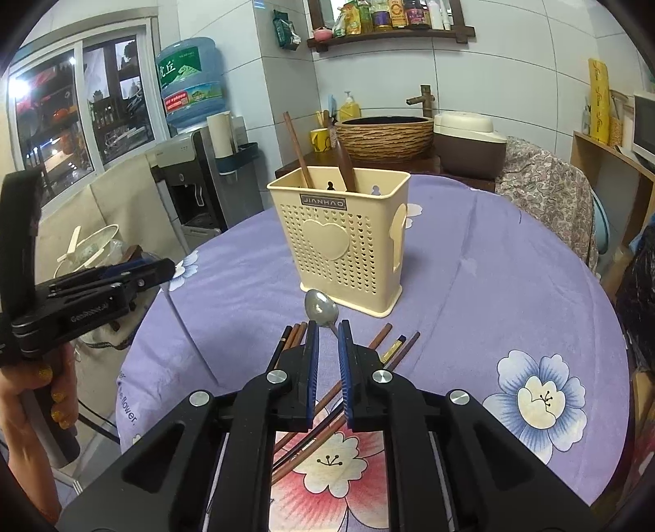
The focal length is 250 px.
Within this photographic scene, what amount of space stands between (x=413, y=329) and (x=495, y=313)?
11.2cm

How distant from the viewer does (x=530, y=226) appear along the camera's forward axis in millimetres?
375

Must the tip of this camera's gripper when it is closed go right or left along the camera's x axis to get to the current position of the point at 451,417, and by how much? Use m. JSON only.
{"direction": "right", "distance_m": 0.033}

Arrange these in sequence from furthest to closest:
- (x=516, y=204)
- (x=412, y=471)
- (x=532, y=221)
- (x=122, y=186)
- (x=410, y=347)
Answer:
1. (x=122, y=186)
2. (x=516, y=204)
3. (x=532, y=221)
4. (x=410, y=347)
5. (x=412, y=471)

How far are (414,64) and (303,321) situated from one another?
114.3cm

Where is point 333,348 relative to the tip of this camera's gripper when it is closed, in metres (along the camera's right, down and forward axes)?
(0.005, 0.056, 0.137)

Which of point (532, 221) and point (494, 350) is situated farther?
point (532, 221)

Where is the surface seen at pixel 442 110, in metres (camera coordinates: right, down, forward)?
(0.510, -0.681, 0.883)

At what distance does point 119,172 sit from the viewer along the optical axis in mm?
727

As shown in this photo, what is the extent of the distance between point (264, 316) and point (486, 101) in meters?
1.174

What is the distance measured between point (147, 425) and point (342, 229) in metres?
0.319

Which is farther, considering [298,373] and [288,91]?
[288,91]

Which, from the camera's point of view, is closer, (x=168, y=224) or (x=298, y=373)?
(x=298, y=373)

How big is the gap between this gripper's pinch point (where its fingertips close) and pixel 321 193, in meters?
0.139

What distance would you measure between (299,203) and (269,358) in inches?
6.79

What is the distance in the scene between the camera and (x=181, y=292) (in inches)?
15.03

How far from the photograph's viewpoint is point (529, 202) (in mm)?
538

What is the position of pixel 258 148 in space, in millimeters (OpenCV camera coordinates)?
(-292, -490, 964)

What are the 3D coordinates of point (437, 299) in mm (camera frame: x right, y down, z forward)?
(138, 44, 295)

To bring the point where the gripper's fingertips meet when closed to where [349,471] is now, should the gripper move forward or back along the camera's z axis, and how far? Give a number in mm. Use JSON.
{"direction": "forward", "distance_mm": 28}

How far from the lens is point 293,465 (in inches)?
6.47

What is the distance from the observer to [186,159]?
774mm

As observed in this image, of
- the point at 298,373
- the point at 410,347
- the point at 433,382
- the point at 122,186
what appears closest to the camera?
the point at 298,373

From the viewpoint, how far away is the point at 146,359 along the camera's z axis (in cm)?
27.0

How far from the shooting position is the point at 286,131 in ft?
3.064

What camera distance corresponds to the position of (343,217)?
229mm

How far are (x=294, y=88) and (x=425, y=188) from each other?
2.584 feet
